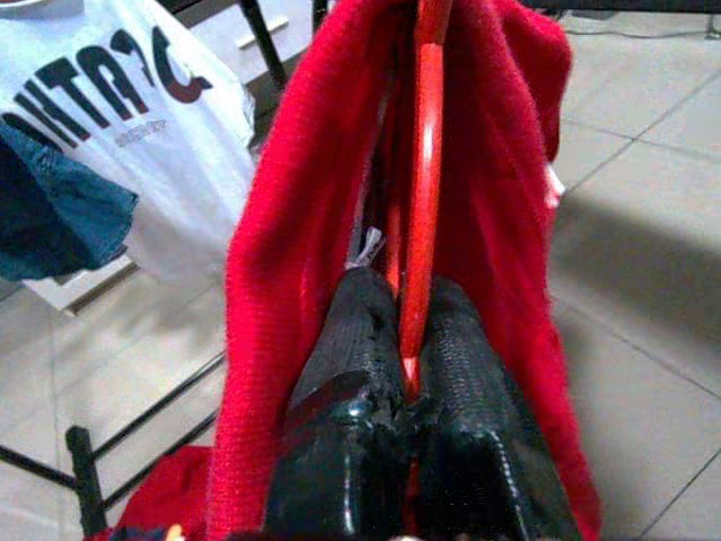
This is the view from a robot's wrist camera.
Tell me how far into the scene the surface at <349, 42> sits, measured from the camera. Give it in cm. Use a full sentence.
The camera is separated from the surface at <349, 42> by 8.4 centimeters.

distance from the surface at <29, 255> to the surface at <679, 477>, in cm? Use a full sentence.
The distance from the surface at <29, 255> to the surface at <679, 477> is 101.2 centimeters.

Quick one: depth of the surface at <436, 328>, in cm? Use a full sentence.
The surface at <436, 328> lies at roughly 7.3 centimeters from the camera.

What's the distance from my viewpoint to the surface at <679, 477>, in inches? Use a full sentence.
Along the camera's viewing axis, the surface at <679, 477> is 25.8 inches out.

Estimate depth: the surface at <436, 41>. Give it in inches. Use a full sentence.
The surface at <436, 41> lies at roughly 3.1 inches from the camera.

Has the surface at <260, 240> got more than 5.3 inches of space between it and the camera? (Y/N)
N

